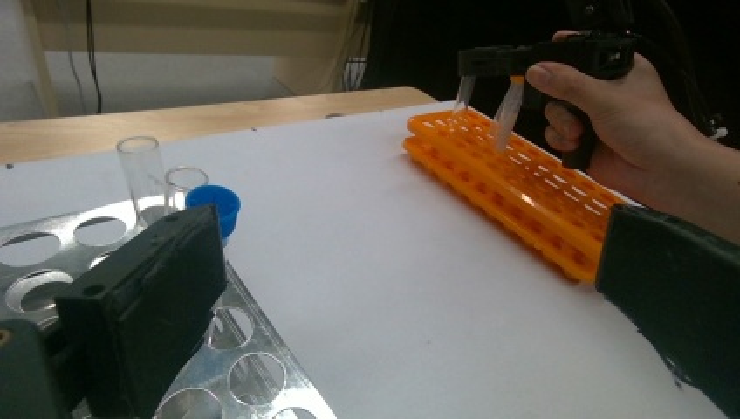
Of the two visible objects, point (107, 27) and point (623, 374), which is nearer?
point (623, 374)

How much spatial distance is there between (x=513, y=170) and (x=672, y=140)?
0.132 metres

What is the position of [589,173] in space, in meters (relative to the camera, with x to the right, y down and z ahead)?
(0.196, -0.032, 0.337)

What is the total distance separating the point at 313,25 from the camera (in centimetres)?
168.2

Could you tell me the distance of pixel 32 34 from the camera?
1.115m

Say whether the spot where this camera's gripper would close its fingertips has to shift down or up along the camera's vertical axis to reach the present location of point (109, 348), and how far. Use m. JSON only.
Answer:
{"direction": "down", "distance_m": 0.018}

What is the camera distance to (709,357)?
0.067 m

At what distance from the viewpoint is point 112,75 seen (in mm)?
1813

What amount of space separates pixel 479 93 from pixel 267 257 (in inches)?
47.06

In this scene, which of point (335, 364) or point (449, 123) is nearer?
point (335, 364)

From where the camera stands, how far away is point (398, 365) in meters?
0.232

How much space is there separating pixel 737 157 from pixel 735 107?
2.531 ft

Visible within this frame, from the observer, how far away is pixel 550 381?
0.825ft

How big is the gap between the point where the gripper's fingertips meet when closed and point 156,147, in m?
0.113

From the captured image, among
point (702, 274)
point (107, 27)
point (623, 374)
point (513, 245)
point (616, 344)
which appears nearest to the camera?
point (702, 274)

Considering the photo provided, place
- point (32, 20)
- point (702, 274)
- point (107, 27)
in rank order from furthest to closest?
point (107, 27) > point (32, 20) > point (702, 274)

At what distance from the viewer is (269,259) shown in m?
0.270

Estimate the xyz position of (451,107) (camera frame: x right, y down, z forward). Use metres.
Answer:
(0.135, -0.169, 0.625)

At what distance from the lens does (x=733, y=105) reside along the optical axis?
2.619ft

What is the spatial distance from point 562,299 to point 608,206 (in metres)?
0.119

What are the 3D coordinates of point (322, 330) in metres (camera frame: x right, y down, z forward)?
(-0.030, 0.076, 0.236)

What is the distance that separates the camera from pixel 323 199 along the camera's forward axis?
0.342 metres

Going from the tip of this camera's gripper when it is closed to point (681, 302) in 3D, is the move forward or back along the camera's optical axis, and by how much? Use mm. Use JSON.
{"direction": "back", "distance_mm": 40}

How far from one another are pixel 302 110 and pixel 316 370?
1.270 ft

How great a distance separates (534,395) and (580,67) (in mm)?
240

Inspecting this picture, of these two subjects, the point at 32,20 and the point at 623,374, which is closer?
the point at 623,374

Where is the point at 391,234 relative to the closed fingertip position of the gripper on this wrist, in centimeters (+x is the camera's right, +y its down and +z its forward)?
(0.9, 2.0, 21.7)
